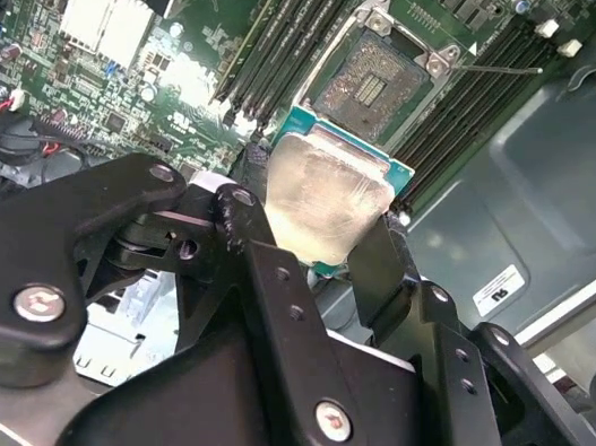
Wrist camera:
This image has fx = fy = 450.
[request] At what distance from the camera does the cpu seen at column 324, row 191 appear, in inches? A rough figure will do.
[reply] About 6 in.
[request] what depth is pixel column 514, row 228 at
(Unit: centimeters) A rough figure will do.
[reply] Estimated at 26 cm.
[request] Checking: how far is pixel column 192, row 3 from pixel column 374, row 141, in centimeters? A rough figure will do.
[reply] My estimate is 14 cm.
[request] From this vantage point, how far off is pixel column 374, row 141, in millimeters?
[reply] Around 312 mm.
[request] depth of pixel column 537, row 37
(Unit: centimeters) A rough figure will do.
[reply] That's 26 cm.
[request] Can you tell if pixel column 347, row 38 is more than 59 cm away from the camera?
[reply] No
